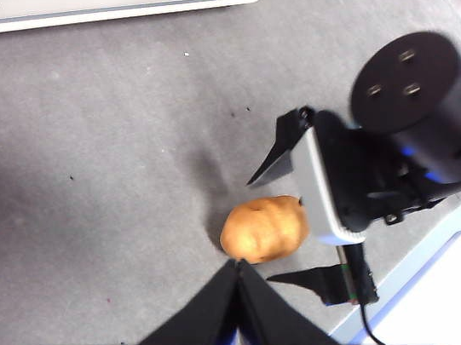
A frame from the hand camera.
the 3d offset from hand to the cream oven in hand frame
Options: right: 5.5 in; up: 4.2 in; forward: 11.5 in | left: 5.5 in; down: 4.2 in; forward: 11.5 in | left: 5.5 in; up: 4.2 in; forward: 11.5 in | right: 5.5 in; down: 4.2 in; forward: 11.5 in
left: 5.5 in; up: 4.2 in; forward: 11.5 in
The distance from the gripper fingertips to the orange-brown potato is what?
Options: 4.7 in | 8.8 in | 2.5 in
8.8 in
